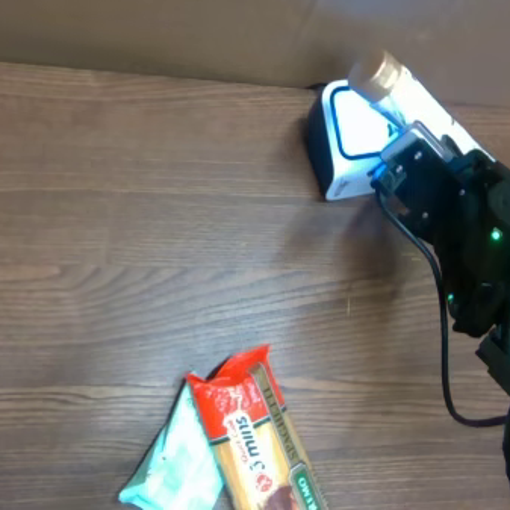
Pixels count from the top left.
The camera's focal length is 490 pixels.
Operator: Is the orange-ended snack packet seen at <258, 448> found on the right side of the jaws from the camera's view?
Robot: yes
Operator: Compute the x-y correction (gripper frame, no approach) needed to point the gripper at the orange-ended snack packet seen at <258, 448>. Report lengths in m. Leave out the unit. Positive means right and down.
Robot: [0.018, 0.316]
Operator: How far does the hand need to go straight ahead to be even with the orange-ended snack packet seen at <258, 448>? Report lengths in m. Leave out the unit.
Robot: 0.264
